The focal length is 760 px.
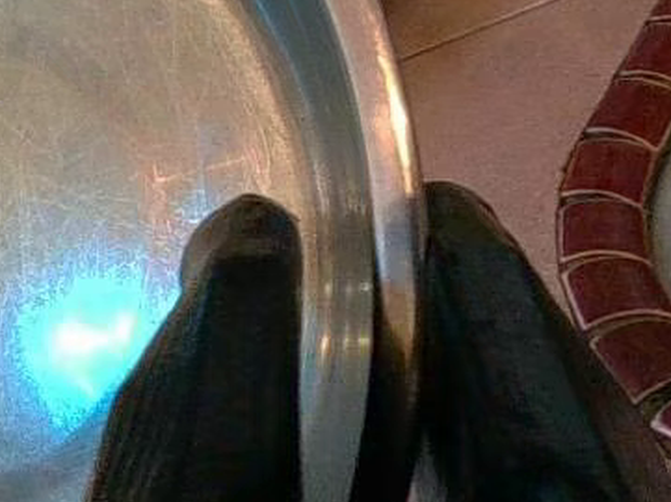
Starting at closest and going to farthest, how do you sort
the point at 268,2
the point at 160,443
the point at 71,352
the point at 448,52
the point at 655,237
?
the point at 160,443, the point at 268,2, the point at 71,352, the point at 655,237, the point at 448,52

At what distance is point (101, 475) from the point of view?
2.49 inches

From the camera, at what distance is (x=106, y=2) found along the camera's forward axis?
0.120m

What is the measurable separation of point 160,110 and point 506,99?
0.144 metres

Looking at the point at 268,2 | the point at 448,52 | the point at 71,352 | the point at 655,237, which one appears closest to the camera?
the point at 268,2

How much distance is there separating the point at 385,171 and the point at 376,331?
16 mm

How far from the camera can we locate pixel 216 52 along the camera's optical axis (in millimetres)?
112

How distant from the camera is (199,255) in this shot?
0.080m

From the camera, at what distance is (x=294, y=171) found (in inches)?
4.19

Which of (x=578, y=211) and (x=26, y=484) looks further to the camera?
(x=578, y=211)

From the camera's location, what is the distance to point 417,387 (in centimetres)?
7.7

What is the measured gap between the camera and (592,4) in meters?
0.232

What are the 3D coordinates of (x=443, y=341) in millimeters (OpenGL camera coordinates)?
(10, -8, -71)

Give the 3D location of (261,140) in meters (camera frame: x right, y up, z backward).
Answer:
(-0.011, 0.017, -0.110)

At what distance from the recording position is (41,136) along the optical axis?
127mm

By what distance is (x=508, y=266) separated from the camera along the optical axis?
73 mm

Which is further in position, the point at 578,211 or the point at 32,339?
the point at 578,211

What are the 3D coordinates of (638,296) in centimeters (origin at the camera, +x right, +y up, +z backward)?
(5.7, -0.8, -14.7)

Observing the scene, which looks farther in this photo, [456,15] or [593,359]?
[456,15]

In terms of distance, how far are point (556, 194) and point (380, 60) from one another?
11.3 cm

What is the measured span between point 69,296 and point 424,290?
0.072 metres
